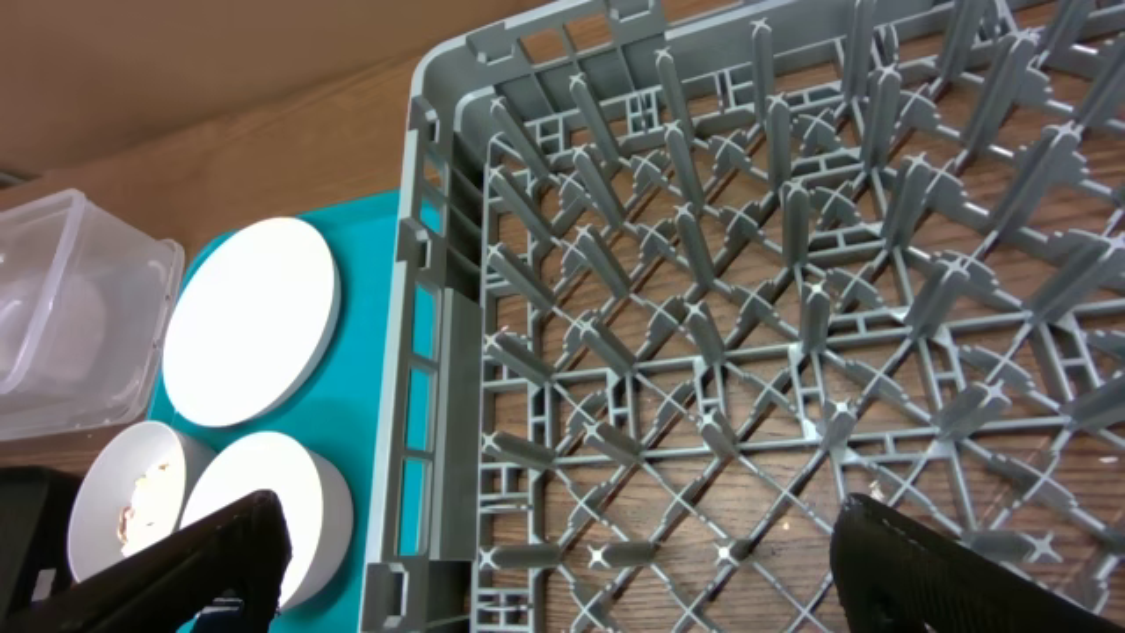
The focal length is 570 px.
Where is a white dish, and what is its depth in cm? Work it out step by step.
Position in the image: (252, 326)
Edges: (192, 421), (312, 229)
Apparent span = sqrt((312 - 192)^2 + (421 - 229)^2) = 226 px
Physical span ≈ 18.6 cm
Distance from the camera = focal length * physical span / apparent span = 570 * 18.6 / 226 = 46.9 cm
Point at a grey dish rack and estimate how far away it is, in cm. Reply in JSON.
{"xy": [805, 220], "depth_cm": 30.7}
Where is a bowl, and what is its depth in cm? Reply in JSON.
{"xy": [146, 447], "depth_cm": 45.3}
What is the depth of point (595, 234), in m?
0.304
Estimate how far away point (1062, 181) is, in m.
0.302
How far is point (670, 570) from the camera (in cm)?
31.0
